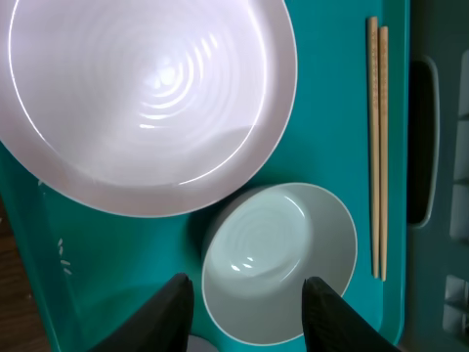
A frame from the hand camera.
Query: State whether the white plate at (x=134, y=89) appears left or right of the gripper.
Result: left
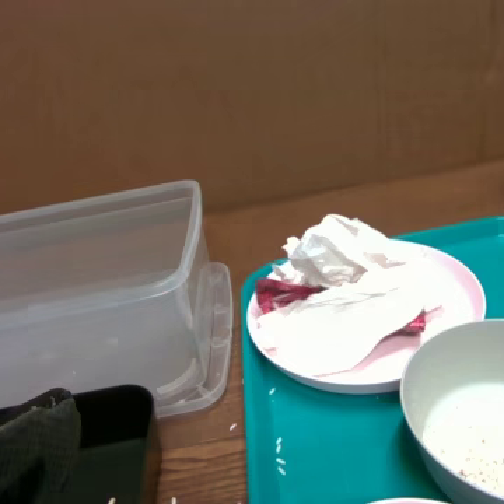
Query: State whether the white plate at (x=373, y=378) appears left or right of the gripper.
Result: right
